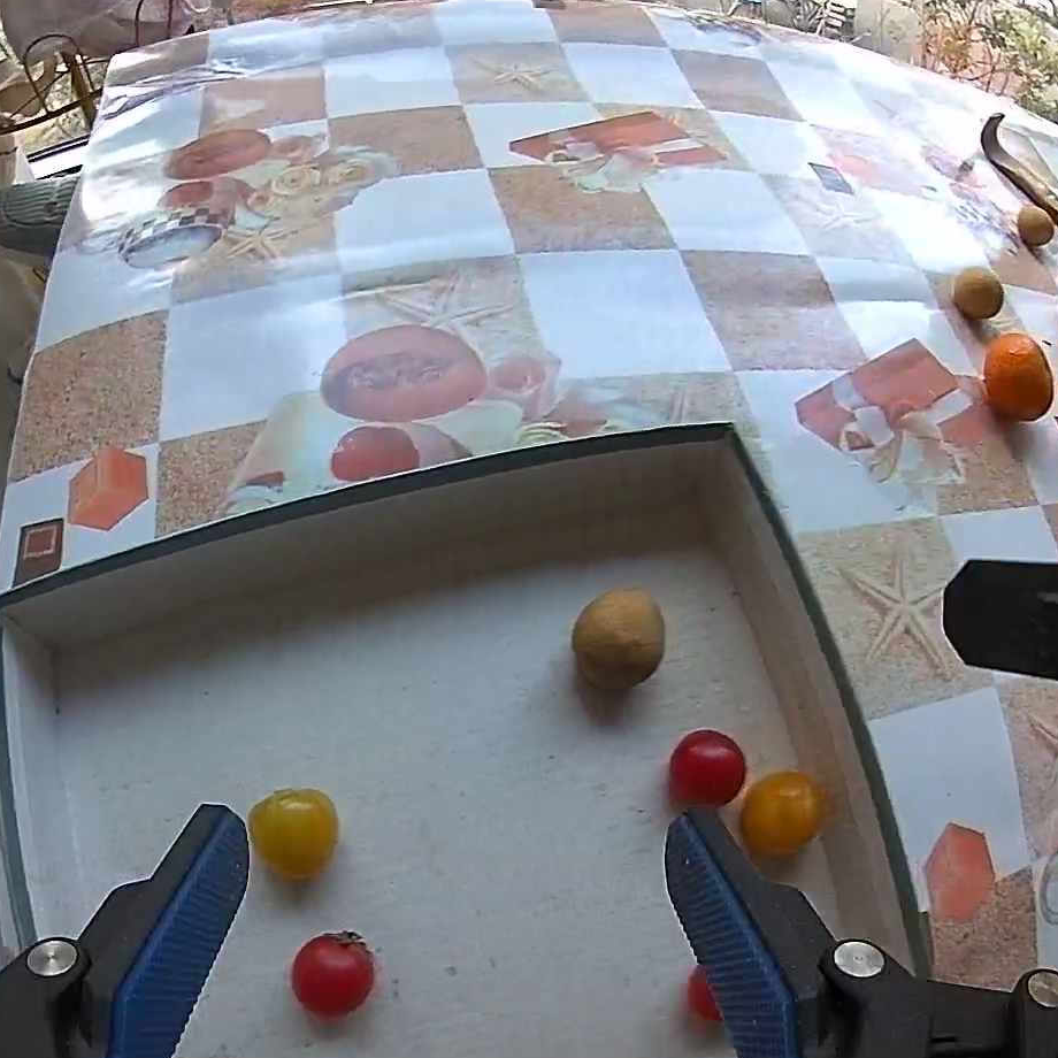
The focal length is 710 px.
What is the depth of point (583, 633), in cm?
17.4
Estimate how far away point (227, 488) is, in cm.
20.8
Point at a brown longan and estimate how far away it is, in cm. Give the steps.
Position in the image: (616, 637)
Endpoints: (575, 668), (661, 613)
Size in pixels = √((661 - 575)² + (668 - 613)²) = 102 px
Actual size ≈ 2.6 cm
Distance from the camera = focal length · actual size / size in pixels = 710 · 2.6 / 102 = 18.1 cm
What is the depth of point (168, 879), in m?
0.086
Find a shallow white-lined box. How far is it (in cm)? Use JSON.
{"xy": [766, 522], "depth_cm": 17.3}
